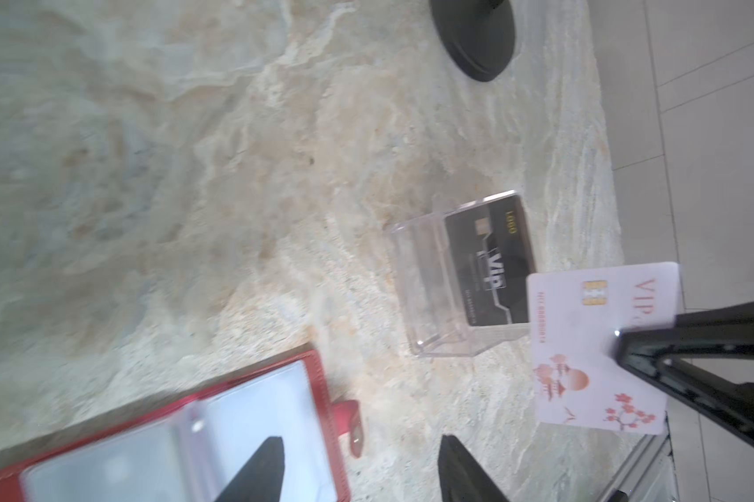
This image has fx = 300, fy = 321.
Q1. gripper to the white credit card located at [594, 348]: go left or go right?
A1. right

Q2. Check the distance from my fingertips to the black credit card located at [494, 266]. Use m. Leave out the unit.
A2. 0.176

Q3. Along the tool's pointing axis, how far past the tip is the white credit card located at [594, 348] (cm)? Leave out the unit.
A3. 6.8

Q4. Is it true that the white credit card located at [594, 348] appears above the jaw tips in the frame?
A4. yes

